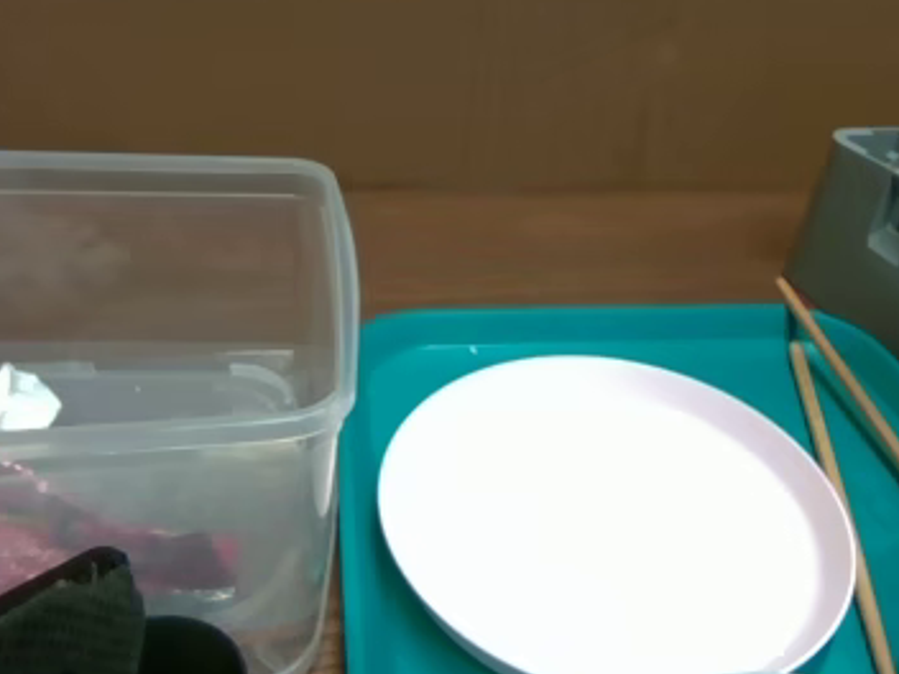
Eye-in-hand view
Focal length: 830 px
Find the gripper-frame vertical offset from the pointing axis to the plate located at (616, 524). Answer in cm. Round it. Down: 16 centimetres.
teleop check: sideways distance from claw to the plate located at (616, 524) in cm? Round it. Right: 3 centimetres.
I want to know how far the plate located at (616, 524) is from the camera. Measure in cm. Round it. About 34 centimetres.
